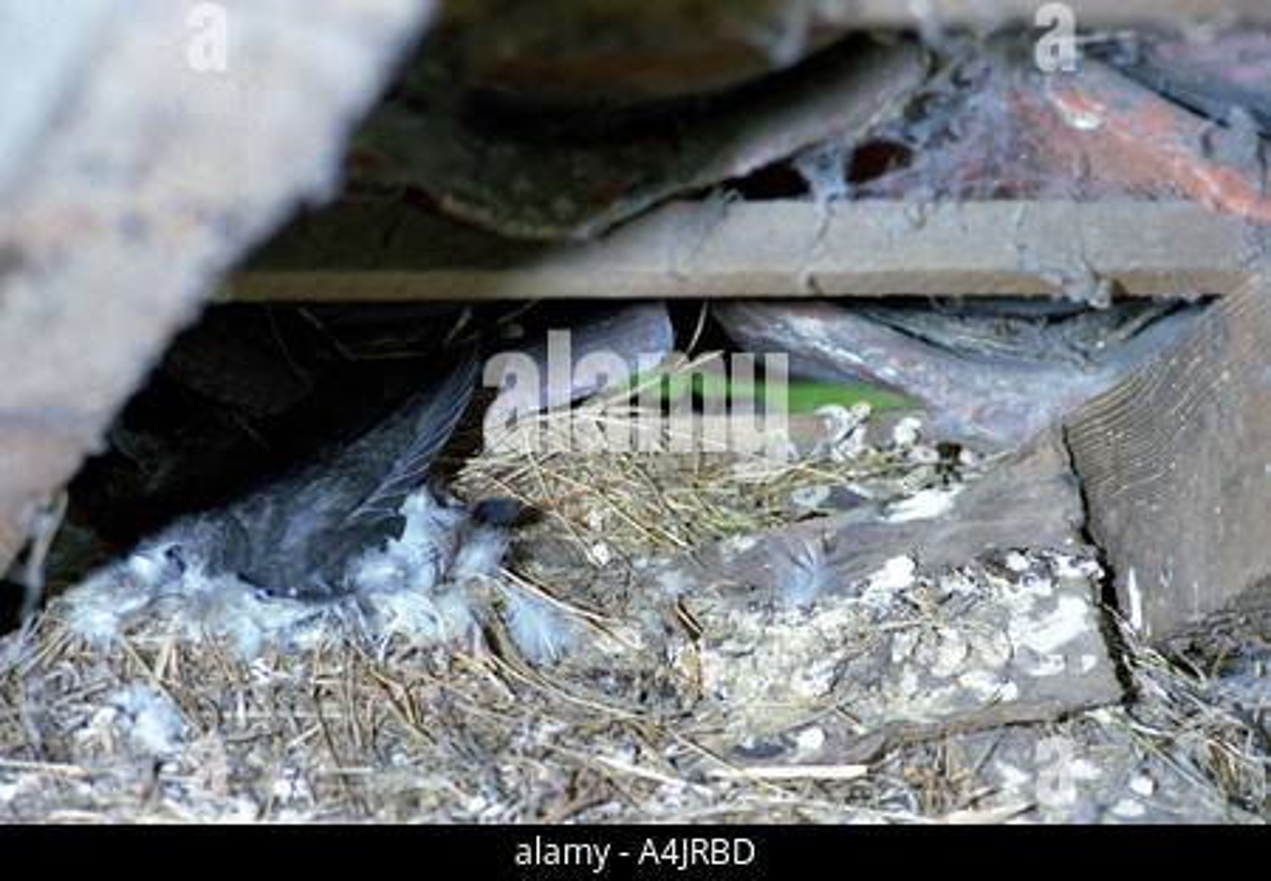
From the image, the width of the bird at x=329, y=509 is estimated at 55 millimetres.
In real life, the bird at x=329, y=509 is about 150 millimetres long.
